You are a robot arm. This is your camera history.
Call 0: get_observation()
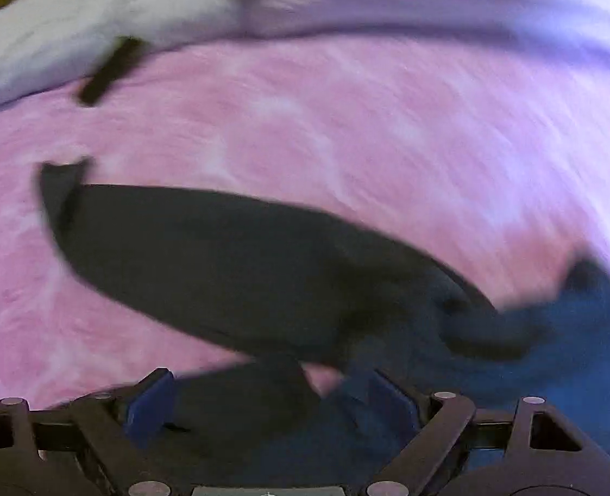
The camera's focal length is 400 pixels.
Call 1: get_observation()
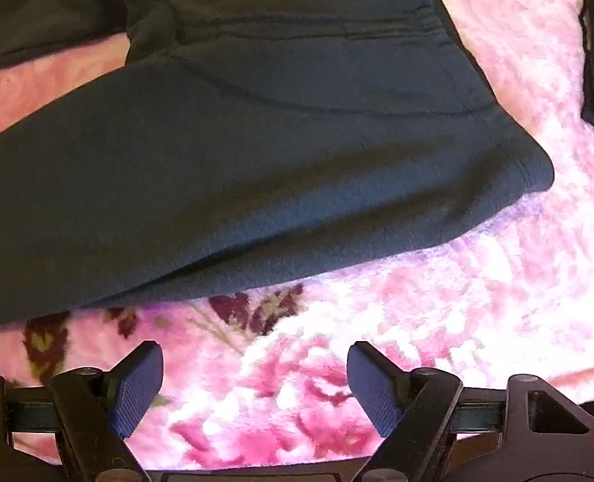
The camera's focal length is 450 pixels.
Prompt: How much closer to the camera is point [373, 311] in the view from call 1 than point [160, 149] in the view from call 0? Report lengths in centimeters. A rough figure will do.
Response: 14

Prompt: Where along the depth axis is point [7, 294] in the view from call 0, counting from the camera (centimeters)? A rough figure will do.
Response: 39

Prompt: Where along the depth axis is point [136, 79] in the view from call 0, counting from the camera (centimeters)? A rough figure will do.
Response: 57

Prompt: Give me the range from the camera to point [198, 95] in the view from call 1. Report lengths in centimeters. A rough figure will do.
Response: 34

